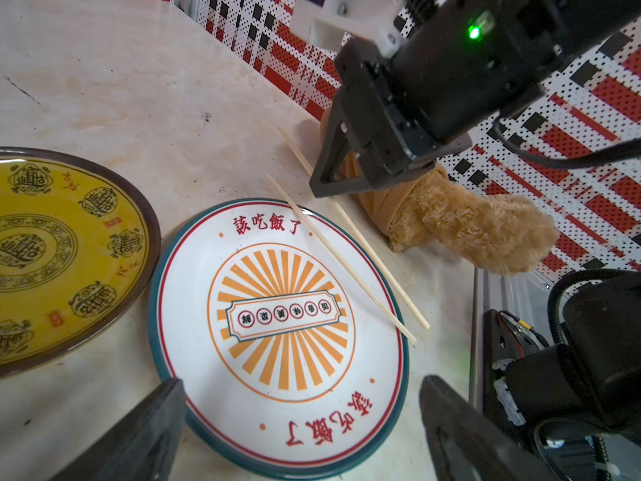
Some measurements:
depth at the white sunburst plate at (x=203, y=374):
15.7 centimetres
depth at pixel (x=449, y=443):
8.1 centimetres
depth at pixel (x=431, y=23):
13.9 centimetres
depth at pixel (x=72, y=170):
18.9 centimetres
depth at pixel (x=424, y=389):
9.2 centimetres
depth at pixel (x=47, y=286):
14.9 centimetres
